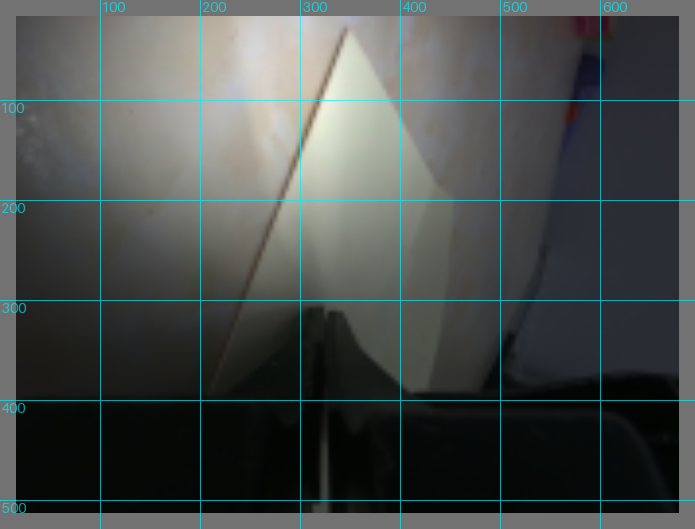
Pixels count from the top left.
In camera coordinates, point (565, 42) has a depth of 46.3 centimetres.
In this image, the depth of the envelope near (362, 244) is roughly 17.3 centimetres.
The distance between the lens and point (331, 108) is 13.3 centimetres.
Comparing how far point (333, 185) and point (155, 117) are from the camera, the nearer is point (155, 117).
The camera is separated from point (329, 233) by 15.0 centimetres.
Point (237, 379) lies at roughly 12.6 centimetres from the camera.
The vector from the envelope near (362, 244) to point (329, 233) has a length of 2.7 centimetres.
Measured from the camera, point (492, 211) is 35.5 centimetres away.
